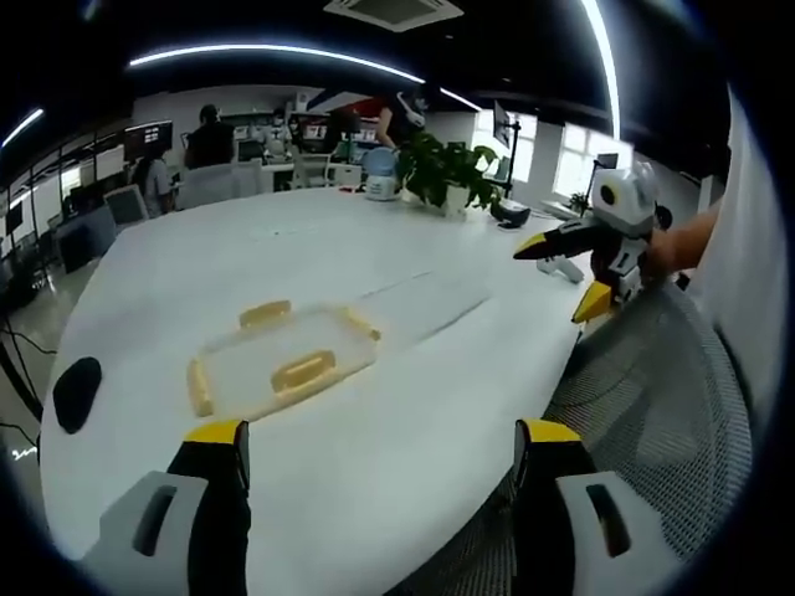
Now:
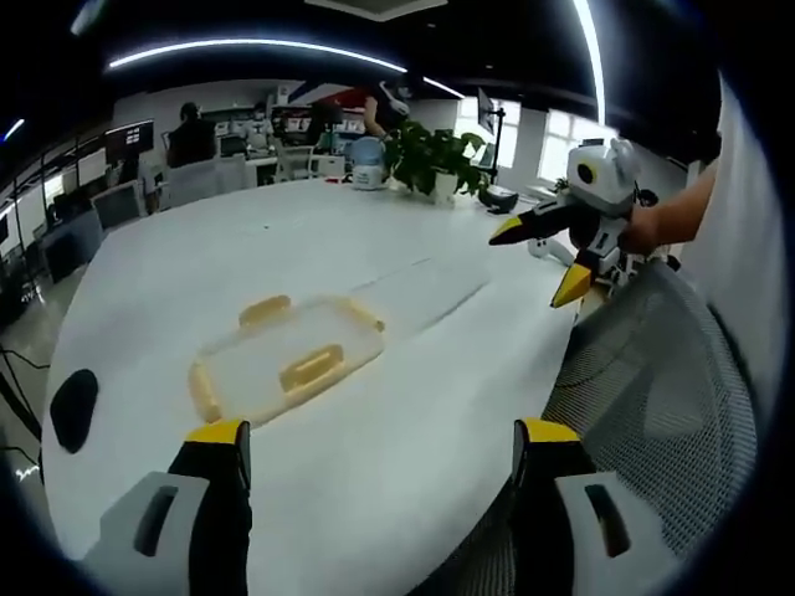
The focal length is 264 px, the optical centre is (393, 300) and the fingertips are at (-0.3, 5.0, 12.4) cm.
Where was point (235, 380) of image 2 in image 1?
[230, 378]
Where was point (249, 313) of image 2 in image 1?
[248, 315]
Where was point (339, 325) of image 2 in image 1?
[336, 333]
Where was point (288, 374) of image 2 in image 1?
[279, 376]
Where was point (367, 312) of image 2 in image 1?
[363, 321]
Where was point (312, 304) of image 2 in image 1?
[312, 311]
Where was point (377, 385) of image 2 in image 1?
[366, 392]
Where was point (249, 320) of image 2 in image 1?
[249, 322]
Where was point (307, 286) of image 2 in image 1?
[311, 291]
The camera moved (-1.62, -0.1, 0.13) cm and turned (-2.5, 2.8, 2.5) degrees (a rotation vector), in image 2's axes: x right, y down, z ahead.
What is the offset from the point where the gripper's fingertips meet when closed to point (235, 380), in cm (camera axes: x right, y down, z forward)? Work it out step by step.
In image 1: (230, 378)
Lens distortion: too large to triangulate
Estimated depth ~ 20.2 cm
Right of the camera ~ -14.5 cm
Down from the camera ~ 7.3 cm
From the fingertips = (right, down, depth) - fingertips = (-14.5, 7.3, 20.2) - (-0.3, 5.0, 12.4) = (-14.2, 2.3, 7.8) cm
If I closed now, would that point be between the fingertips? no
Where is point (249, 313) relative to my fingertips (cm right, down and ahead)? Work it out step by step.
In image 1: (248, 315)
Lens distortion: noticeable, but triangulation still works here
With the camera's turn undone = (248, 315) rotated by (2.5, -2.8, -2.5) degrees = (232, 310)
Parallax in x = 232 - 249 = -17 px
Pixels from centre = 232 - 393 = -161 px
Depth = (focal length * move right - pixels from centre * move ahead) / parallax = (264 * (-1.62) - (-161) * 0.13) / (-17) = (-427.68 - (-20.93)) / (-17) = -406.75 / (-17) = 23.9 cm
Right of the camera ~ -14.6 cm
Down from the camera ~ 1.3 cm
From the fingertips = (right, down, depth) - fingertips = (-14.6, 1.3, 23.9) - (-0.3, 5.0, 12.4) = (-14.3, -3.7, 11.5) cm
If I closed now, would that point be between the fingertips? no
